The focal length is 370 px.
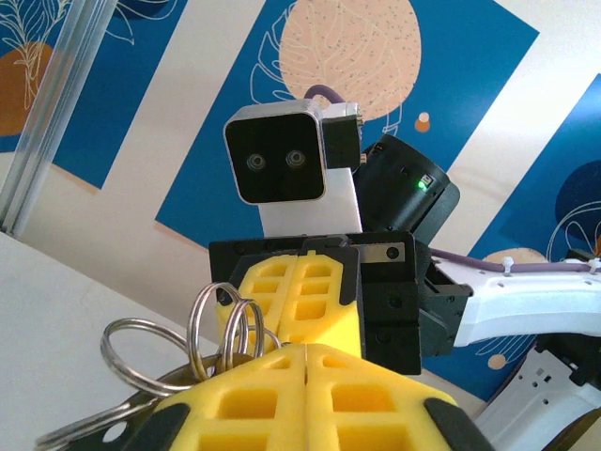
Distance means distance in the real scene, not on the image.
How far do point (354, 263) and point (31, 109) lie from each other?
692 mm

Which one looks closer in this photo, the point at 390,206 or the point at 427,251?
the point at 390,206

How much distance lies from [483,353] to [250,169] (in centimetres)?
74.5

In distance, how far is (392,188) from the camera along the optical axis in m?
0.235

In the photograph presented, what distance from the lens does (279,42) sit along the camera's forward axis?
61.6 cm

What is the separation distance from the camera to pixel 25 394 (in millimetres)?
413

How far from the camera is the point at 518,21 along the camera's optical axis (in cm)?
60.4

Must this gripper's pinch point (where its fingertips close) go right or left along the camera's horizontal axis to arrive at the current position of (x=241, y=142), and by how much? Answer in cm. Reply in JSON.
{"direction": "left", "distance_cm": 2.8}

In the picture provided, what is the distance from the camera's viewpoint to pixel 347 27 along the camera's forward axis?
0.610 meters

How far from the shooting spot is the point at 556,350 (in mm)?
391

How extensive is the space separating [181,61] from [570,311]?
64.1 centimetres

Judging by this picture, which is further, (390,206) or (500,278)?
(500,278)

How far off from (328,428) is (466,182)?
68.4cm

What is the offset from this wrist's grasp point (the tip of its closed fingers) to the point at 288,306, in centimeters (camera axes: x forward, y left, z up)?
(3.3, 0.6, 0.7)

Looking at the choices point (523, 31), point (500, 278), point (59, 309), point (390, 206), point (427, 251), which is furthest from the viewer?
point (523, 31)

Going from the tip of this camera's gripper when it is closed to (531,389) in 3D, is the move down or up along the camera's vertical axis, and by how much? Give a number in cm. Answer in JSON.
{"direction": "down", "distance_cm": 14.4}

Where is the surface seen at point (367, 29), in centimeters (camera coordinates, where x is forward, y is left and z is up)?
(61.0, -11.1, 32.4)

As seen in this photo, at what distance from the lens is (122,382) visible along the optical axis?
0.492m

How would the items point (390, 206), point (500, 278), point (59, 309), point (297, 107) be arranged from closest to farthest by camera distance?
point (297, 107), point (390, 206), point (500, 278), point (59, 309)

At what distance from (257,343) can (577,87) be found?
0.759 m

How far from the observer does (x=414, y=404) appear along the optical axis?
0.206 feet

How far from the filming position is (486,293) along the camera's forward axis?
297 mm

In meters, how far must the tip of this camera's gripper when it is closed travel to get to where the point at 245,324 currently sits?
0.027

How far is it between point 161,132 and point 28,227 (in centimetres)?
32.0

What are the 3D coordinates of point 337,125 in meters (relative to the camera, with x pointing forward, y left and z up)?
(0.161, -0.016, 0.043)

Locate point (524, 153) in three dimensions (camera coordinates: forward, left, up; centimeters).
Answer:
(65.1, -39.7, 12.7)

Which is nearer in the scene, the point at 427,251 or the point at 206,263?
the point at 427,251
